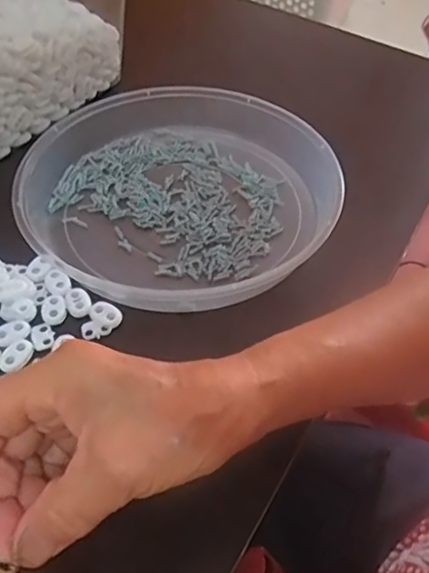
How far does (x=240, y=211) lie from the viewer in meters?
0.438

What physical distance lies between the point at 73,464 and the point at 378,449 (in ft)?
1.126

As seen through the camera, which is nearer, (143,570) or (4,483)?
(4,483)

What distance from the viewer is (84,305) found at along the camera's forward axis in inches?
14.87

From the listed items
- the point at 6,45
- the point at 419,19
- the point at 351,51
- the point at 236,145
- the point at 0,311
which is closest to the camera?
the point at 0,311

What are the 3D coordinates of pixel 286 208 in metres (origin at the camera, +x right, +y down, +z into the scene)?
(0.058, -0.062, 0.439)

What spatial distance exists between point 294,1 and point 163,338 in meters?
0.629

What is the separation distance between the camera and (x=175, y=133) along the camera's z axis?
500 mm

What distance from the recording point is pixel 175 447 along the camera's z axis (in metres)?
0.221

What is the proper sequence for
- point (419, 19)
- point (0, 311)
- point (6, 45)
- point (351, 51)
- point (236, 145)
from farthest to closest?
point (419, 19)
point (351, 51)
point (236, 145)
point (6, 45)
point (0, 311)

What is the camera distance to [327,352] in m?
0.258

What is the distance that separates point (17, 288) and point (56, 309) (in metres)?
0.028

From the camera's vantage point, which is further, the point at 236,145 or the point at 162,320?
the point at 236,145

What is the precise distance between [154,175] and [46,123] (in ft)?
0.389

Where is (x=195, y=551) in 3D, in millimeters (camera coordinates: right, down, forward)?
(-13, 203, 446)

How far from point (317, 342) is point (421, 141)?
13.18 inches

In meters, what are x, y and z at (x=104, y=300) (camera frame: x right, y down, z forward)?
(-0.073, 0.009, 0.379)

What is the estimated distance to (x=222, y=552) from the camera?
0.448 metres

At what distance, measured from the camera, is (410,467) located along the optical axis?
1.582ft

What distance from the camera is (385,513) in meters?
0.455

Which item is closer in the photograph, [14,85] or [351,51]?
[14,85]

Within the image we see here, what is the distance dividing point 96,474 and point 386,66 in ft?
1.738

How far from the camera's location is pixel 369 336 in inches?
10.69
